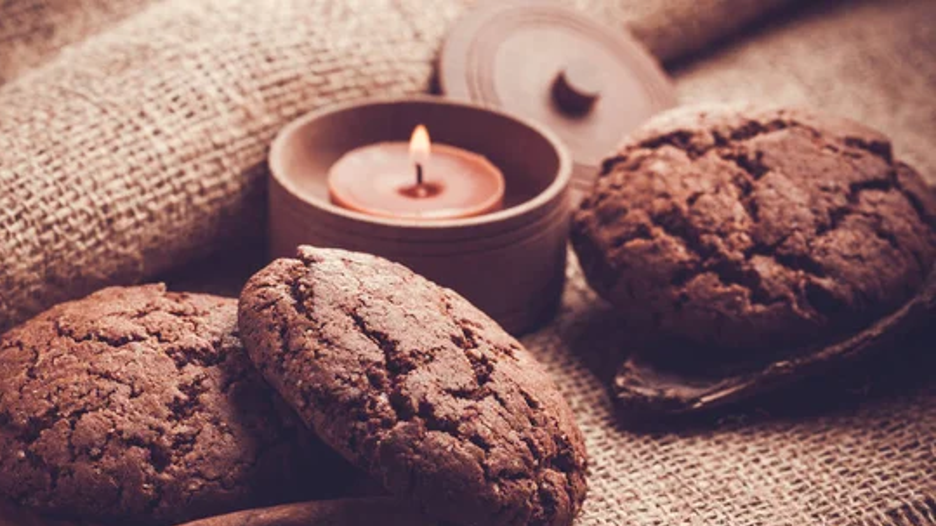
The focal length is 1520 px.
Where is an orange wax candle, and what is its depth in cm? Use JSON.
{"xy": [415, 181], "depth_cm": 38.7}
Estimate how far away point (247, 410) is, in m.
0.311
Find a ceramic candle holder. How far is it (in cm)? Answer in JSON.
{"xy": [450, 247], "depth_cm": 36.0}
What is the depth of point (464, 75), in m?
0.433
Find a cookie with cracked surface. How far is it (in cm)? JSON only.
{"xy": [131, 414], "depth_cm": 30.3}
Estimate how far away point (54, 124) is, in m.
0.379
